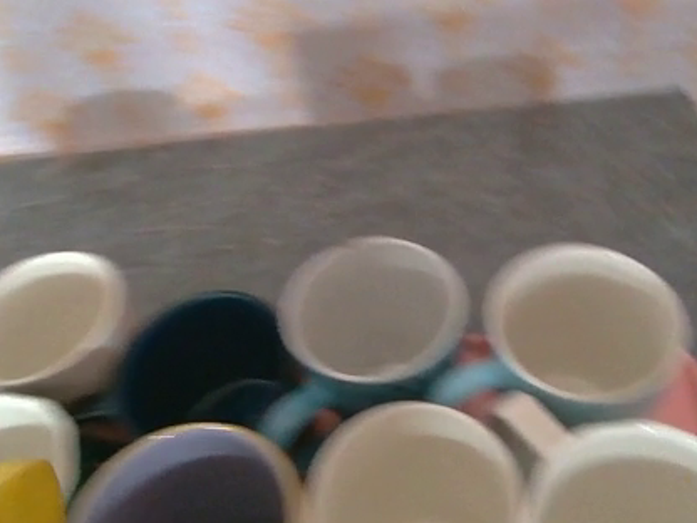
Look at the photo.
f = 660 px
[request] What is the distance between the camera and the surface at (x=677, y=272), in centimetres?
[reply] 42 centimetres
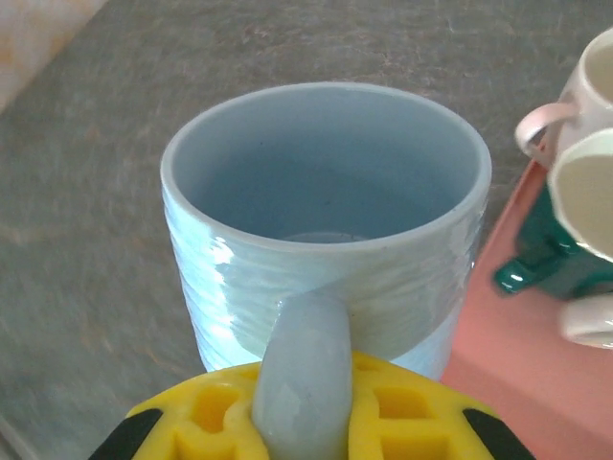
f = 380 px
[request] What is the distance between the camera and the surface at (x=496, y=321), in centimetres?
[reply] 28 centimetres
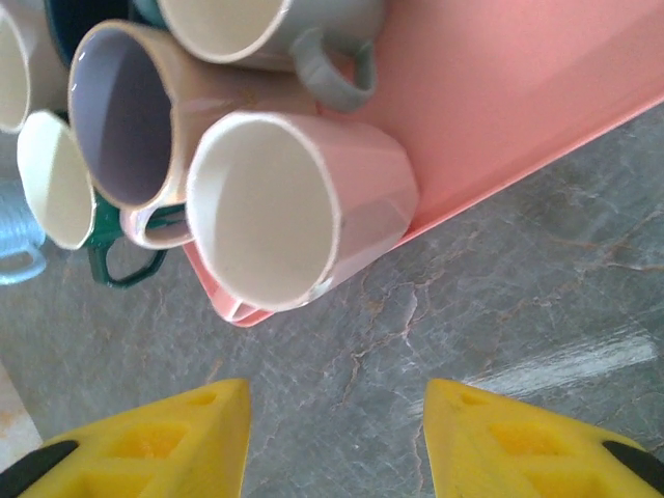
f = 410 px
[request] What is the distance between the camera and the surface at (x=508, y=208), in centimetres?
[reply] 22 centimetres
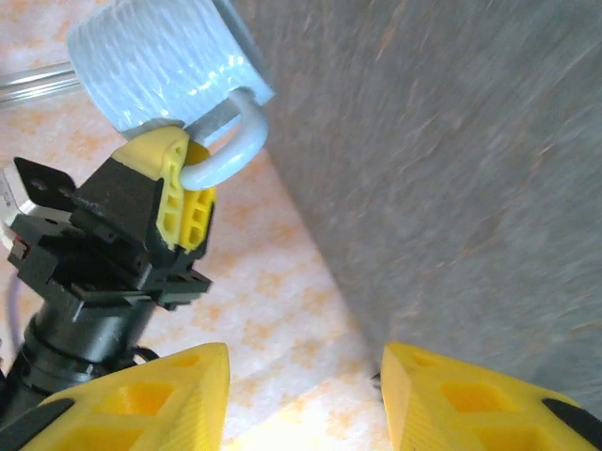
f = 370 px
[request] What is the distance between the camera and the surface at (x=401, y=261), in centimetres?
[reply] 45 centimetres
